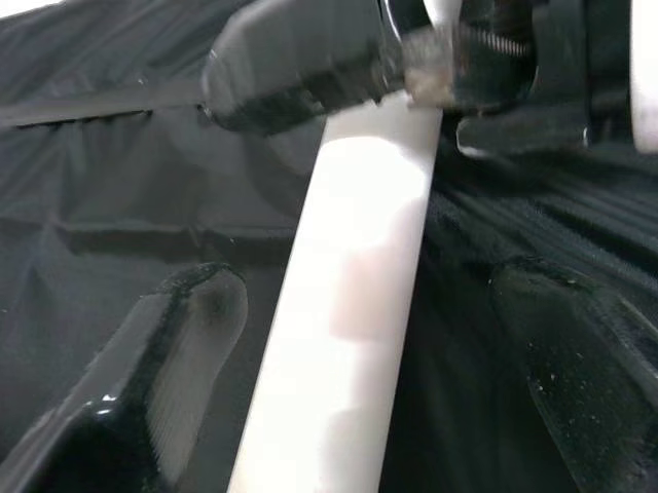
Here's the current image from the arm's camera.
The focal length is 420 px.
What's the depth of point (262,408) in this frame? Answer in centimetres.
10.6 cm

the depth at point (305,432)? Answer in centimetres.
10.0 cm

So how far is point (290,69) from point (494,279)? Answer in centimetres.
6.7 cm

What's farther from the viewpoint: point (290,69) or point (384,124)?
Point (384,124)

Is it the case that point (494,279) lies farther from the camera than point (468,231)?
No

